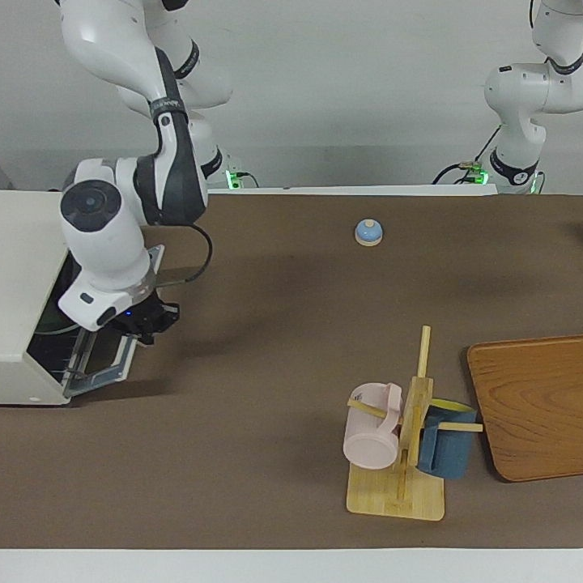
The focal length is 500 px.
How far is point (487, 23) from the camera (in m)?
1.529
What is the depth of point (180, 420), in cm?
90.0
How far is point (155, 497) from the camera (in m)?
0.823
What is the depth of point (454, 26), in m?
1.535
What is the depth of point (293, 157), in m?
1.931
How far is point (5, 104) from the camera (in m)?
1.684
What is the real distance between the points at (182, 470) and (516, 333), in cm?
68.2
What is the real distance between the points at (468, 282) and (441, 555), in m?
0.547
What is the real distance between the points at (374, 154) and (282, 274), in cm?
100.1
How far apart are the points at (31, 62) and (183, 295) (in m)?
1.095
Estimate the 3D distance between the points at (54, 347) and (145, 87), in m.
0.539
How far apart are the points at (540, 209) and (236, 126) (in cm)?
112.4
